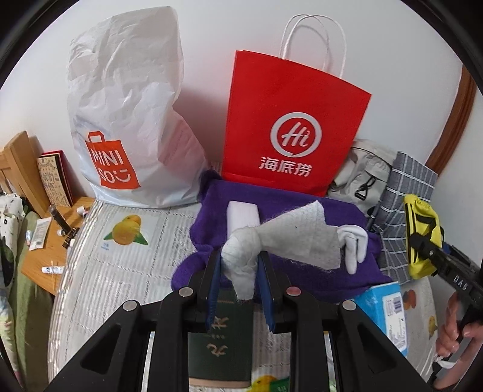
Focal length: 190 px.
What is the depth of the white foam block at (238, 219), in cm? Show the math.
Real size ≈ 5.4 cm
Edge pixels: (227, 219), (259, 219)
Apparent size = 259 - 227 = 32 px
Distance = focal length × real size / apparent size = 190 × 5.4 / 32 = 32.1 cm
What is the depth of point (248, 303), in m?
0.191
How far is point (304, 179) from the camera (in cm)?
33.9
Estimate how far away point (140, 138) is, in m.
0.186
